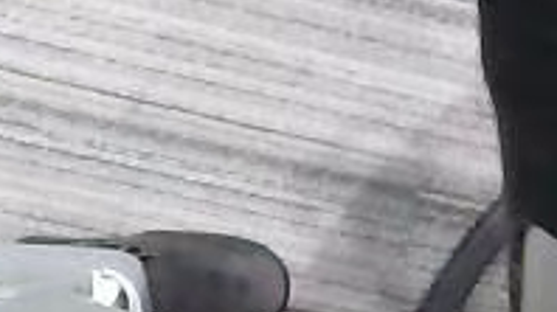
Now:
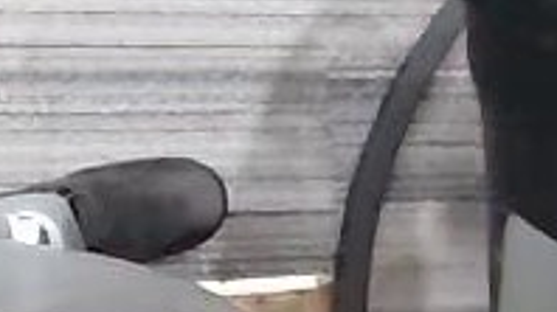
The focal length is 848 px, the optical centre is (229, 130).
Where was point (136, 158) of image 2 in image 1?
[209, 231]
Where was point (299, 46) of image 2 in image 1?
[393, 158]
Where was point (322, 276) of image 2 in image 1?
out of view
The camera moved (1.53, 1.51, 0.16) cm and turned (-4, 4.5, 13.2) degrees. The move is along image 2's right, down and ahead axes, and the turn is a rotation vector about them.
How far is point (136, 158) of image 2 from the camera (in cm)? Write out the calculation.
Match in image 1: (209, 231)
Lens distortion: small
Corrected for the turn = (209, 231) rotated by (4, -4.5, -13.2) degrees = (160, 182)
Parallax in x = 160 − 136 = 24 px
Pixels from centre = 160 − 229 = -69 px
Depth = (focal length × move right − pixels from centre × move ahead) ÷ parallax = (848 × 1.53 − (-69) × 0.16) ÷ 24 = (1297.44 − (-11.04)) ÷ 24 = 1308.48 ÷ 24 = 54.5 cm
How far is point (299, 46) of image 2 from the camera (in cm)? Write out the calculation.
Match in image 1: (393, 158)
Lens distortion: small
Corrected for the turn = (393, 158) rotated by (4, -4.5, -13.2) degrees = (321, 69)
Parallax in y = 69 − 46 = 23 px
Pixels from centre = 69 − 130 = -61 px
Depth = (focal length × move down − pixels from centre × move ahead) ÷ parallax = (848 × 1.51 − (-61) × 0.16) ÷ 23 = (1280.48 − (-9.76)) ÷ 23 = 1290.24 ÷ 23 = 56.1 cm
